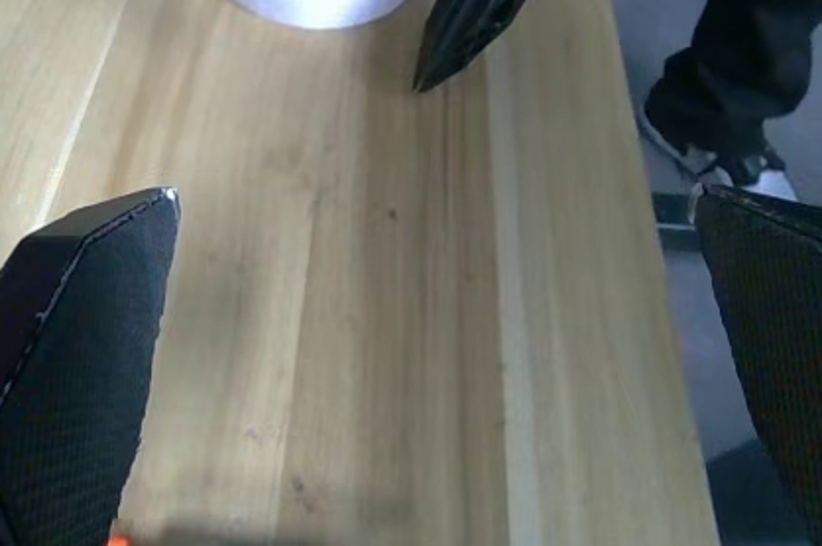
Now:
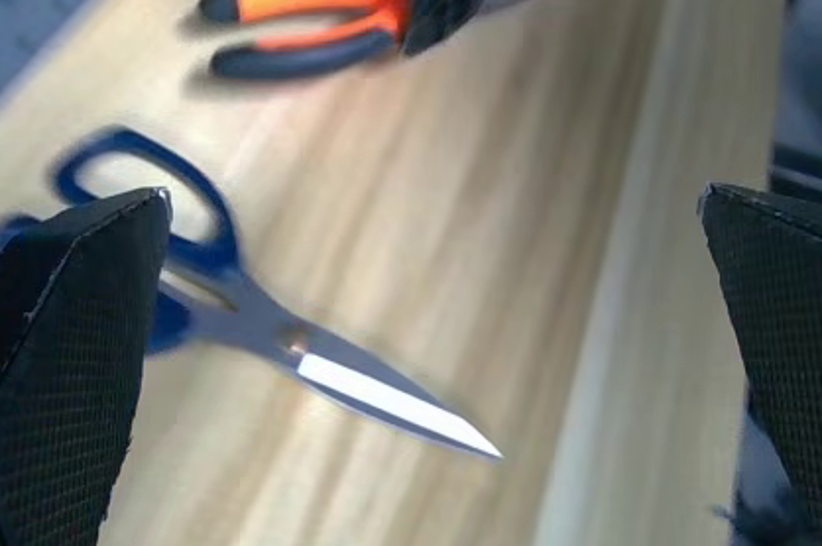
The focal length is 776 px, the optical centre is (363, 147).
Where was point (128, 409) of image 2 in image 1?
on the gripper
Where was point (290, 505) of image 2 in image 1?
out of view
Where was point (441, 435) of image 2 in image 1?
out of view
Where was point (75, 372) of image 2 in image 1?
on the gripper
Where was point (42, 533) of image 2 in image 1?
on the gripper
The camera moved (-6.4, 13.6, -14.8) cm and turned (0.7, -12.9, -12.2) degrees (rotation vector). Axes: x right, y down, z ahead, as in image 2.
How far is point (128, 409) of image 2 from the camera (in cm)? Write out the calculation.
Match in image 1: it moves with the camera, so can't triangulate
Estimated depth ≈ 8.7 cm
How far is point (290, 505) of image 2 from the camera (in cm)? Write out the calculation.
Match in image 1: out of view, so can't triangulate
Estimated depth ≈ 21.4 cm
